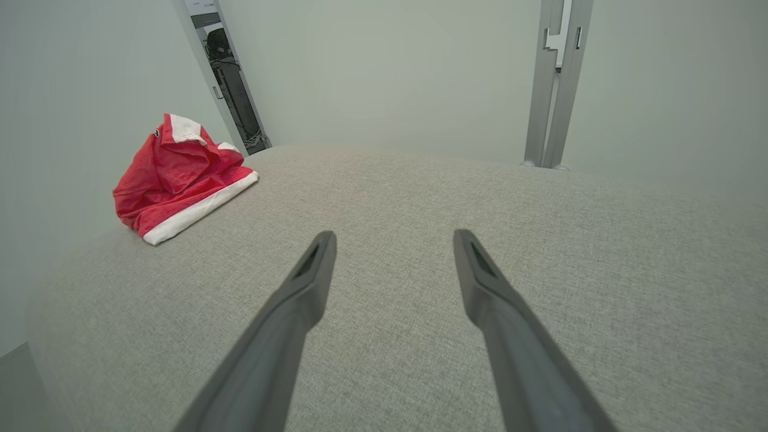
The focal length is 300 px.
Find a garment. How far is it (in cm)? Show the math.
Location: (185, 176)
Edge pixels: (143, 237), (213, 143)
Apparent span = sqrt((213 - 143)**2 + (237 - 143)**2) = 117 px
Physical span ~ 15.5 cm
Depth = focal length * physical span / apparent span = 300 * 15.5 / 117 = 39.7 cm
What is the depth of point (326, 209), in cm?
35.6
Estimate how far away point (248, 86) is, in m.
1.083
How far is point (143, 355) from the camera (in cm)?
24.3
